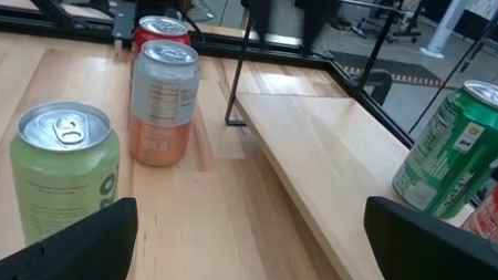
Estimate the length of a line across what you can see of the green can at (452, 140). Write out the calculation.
Actual size ~ 6.3 cm
Opposite edges: (429, 121), (490, 171)
Size in pixels = sqrt((490 - 429)**2 + (171 - 121)**2) = 79 px
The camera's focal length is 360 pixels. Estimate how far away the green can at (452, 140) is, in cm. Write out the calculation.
Depth = focal length * actual size / size in pixels = 360 * 6.3 / 79 = 28.7 cm
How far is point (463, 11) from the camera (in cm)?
385.1
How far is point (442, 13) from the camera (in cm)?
399.8
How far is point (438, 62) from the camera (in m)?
3.874
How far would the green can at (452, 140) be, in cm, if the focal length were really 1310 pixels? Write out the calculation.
Depth = focal length * actual size / size in pixels = 1310 * 6.3 / 79 = 104.5 cm
